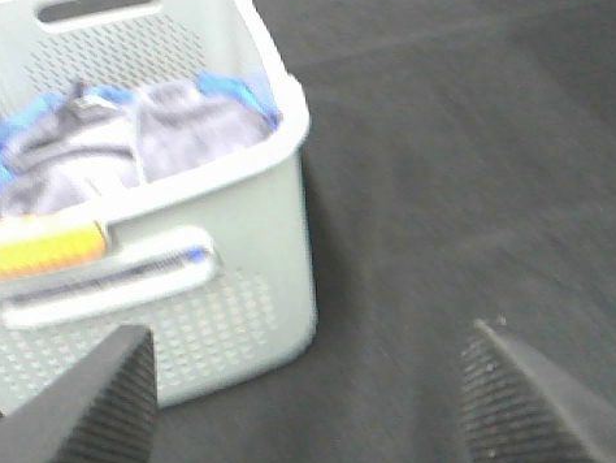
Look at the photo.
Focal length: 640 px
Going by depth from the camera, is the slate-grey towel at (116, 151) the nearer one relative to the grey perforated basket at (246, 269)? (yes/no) no
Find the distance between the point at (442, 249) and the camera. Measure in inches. 20.5 inches
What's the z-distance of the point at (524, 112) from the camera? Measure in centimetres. 63.2 centimetres
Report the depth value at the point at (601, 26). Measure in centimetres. 72.4 centimetres
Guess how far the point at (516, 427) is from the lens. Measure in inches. 3.9 inches
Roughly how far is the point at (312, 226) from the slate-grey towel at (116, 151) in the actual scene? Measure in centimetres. 17.6 centimetres
